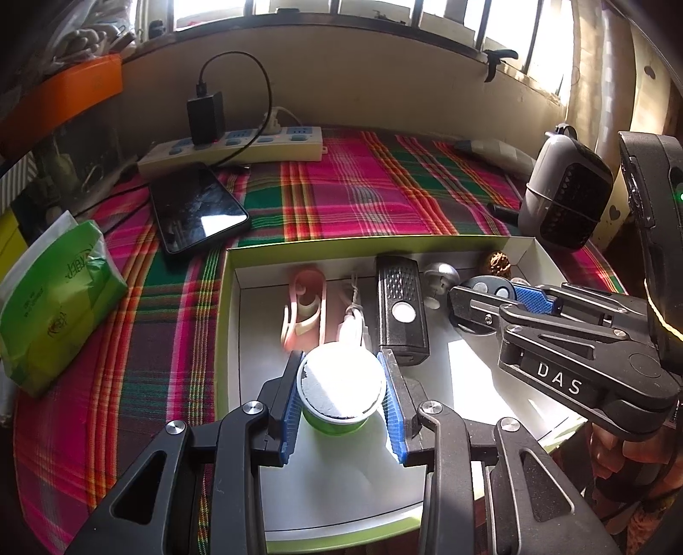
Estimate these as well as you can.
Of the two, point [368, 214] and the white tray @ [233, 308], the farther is point [368, 214].
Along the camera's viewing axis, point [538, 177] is 19.4cm out.
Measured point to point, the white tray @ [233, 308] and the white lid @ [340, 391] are 7.9cm apart.
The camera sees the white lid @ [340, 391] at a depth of 9.3cm.
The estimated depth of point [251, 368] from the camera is 13.0cm.
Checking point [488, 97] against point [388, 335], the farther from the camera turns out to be point [488, 97].
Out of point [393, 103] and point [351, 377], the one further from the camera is point [393, 103].
